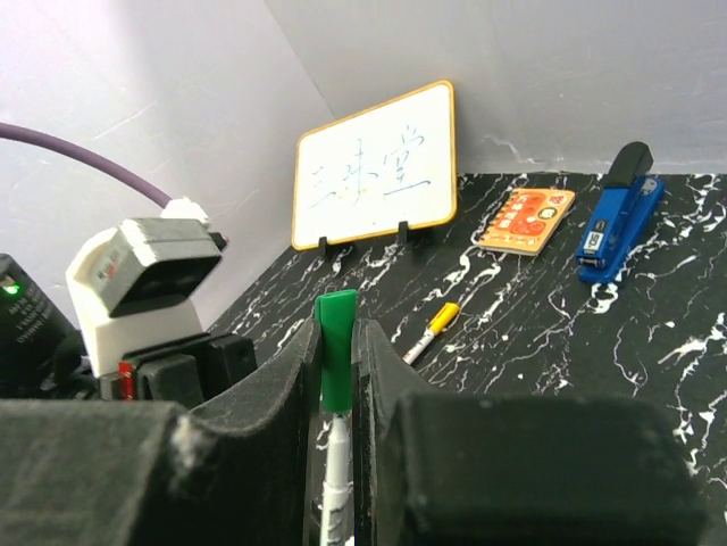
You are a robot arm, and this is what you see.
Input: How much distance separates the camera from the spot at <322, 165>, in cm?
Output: 74.3 cm
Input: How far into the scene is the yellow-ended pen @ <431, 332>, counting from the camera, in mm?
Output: 478 mm
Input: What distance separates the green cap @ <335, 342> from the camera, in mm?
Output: 143 mm
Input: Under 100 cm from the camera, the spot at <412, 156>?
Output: Yes
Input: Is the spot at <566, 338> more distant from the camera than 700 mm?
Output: No
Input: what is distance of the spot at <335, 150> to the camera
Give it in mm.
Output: 730 mm
